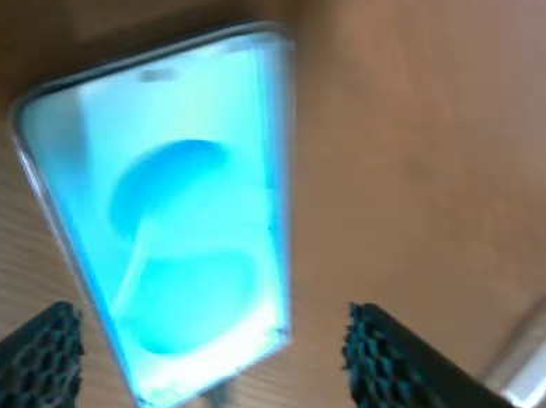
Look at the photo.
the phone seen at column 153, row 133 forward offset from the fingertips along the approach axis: 4cm.
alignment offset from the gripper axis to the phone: 1cm to the left, 3cm up.
